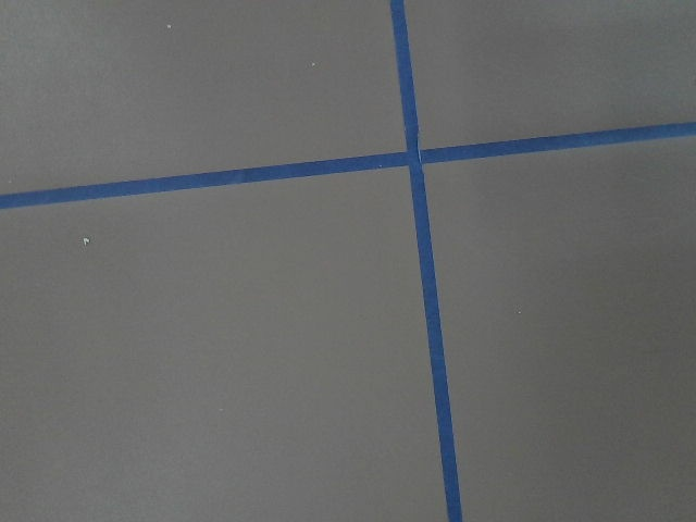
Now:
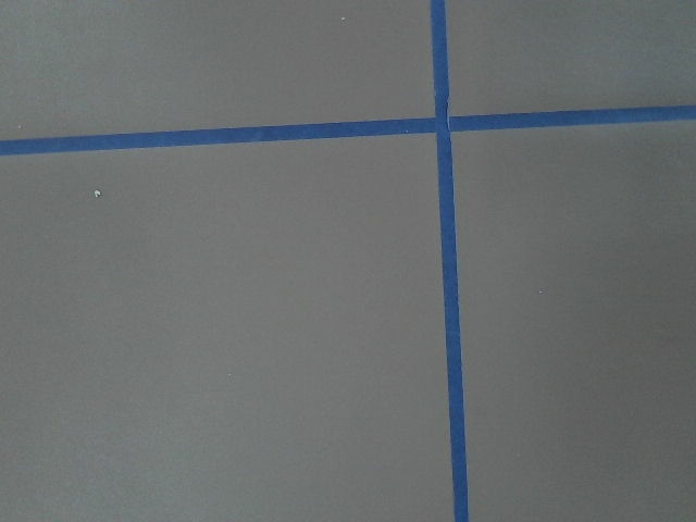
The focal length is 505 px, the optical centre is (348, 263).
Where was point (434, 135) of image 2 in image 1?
[407, 168]
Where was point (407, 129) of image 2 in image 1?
[380, 164]
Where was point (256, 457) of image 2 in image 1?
[252, 491]
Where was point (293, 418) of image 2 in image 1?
[286, 450]
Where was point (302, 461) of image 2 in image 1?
[298, 493]
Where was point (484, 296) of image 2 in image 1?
[465, 319]
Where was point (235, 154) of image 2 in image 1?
[217, 197]
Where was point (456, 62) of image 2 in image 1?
[423, 98]
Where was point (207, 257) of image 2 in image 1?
[195, 296]
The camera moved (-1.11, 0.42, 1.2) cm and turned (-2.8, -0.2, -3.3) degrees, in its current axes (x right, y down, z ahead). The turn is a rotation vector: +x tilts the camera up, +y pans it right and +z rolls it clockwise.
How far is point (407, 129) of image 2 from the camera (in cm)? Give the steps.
Same point in image 1: (380, 164)
Lens distortion: small
Corrected for the turn = (380, 164) rotated by (2.8, 0.2, 3.3) degrees = (389, 140)
Shift in x = 389 - 407 = -18 px
Pixels from centre = 389 - 348 = 41 px
Depth = (focal length * move right - pixels from centre * move ahead) / shift = (505 * (-1.11) - 41 * 1.2) / (-18) = (-560.55 - 49.2) / (-18) = -609.75 / (-18) = 33.9 cm
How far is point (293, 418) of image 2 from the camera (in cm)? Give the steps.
Same point in image 1: (286, 450)
Lens distortion: small
Corrected for the turn = (286, 450) rotated by (2.8, 0.2, 3.3) degrees = (279, 419)
Shift in x = 279 - 293 = -14 px
Pixels from centre = 279 - 348 = -69 px
Depth = (focal length * move right - pixels from centre * move ahead) / shift = (505 * (-1.11) - (-69) * 1.2) / (-14) = (-560.55 - (-82.8)) / (-14) = -477.75 / (-14) = 34.1 cm
